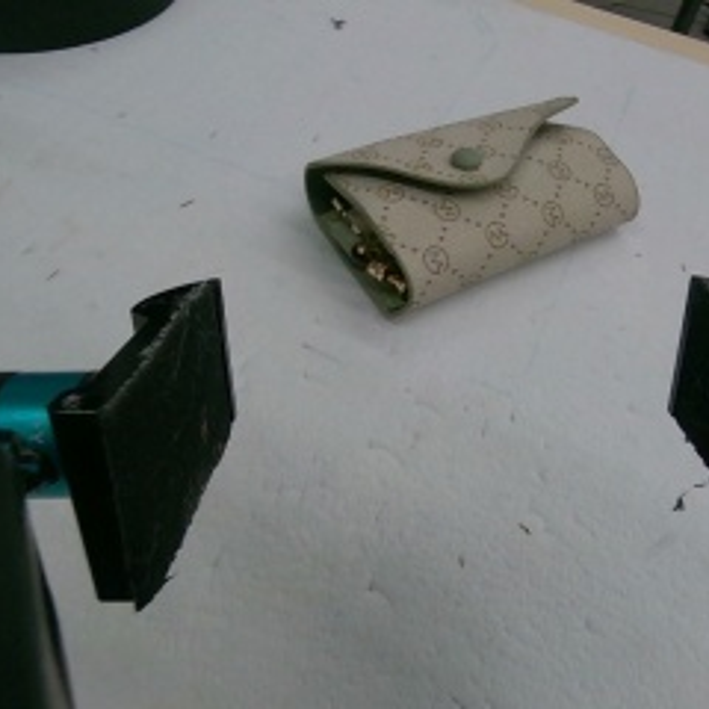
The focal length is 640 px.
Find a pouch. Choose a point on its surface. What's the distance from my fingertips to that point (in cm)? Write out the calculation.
Where the fingertips would meet: pixel (451, 391), depth ~ 11.2 cm
Pouch: pixel (474, 196), depth ~ 20.4 cm
Forward = object depth - fingertip depth = 20.4 - 11.2 = 9.2 cm
Right of the fingertips ~ 1.5 cm
Down from the fingertips ~ -5.7 cm
Distance = sqrt(forward**2 + right**2 + down**2) = sqrt(9.2**2 + 1.5**2 + (-5.7)**2) = 10.9 cm
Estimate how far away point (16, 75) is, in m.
0.263
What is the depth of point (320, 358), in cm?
19.2
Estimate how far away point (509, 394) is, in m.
0.191
